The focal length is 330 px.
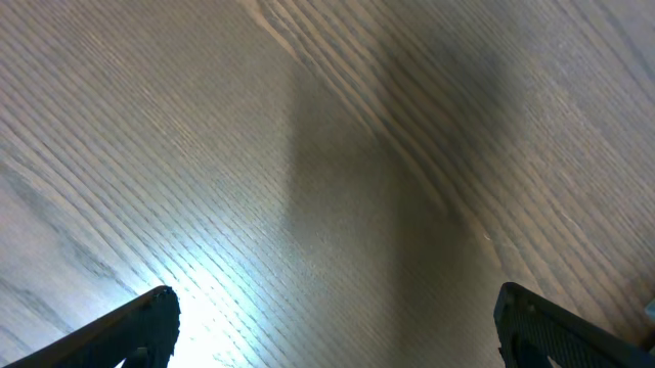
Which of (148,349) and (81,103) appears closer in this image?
(148,349)

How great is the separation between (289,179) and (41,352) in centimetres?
17.8

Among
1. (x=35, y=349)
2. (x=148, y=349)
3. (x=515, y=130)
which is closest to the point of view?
(x=148, y=349)

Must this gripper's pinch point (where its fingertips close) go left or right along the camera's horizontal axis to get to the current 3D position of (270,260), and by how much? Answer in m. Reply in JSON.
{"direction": "left", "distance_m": 0.040}

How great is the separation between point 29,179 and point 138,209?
70 mm

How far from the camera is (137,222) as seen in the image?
0.721 feet

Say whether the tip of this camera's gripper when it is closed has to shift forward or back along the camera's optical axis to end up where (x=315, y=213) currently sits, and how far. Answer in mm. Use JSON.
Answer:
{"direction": "forward", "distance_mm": 141}

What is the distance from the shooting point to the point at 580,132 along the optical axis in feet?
0.88

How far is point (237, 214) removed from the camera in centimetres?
22.9

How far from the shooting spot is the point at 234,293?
0.740ft

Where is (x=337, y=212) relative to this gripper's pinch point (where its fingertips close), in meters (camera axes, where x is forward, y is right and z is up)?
(0.143, 0.006, 0.014)

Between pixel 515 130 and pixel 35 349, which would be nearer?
pixel 35 349

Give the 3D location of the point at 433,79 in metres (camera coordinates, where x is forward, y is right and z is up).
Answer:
(0.254, 0.080, 0.081)

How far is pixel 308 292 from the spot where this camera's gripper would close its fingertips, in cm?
14.4

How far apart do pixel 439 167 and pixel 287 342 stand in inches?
6.61

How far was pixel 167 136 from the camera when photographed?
8.87 inches

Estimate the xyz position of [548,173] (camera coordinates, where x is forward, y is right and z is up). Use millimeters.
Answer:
(263, 174, 9)

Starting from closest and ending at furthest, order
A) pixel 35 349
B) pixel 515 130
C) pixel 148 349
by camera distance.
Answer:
pixel 148 349 < pixel 35 349 < pixel 515 130

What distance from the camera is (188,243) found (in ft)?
0.73

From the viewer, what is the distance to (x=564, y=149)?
0.874 ft

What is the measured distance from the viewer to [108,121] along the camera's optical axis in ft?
0.72

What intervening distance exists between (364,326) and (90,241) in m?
0.19

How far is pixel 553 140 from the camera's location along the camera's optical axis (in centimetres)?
26.5

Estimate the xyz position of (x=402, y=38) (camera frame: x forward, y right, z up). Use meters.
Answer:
(0.253, 0.056, 0.112)

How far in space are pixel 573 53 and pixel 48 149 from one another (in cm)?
40.0

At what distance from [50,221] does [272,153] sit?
5.88 inches
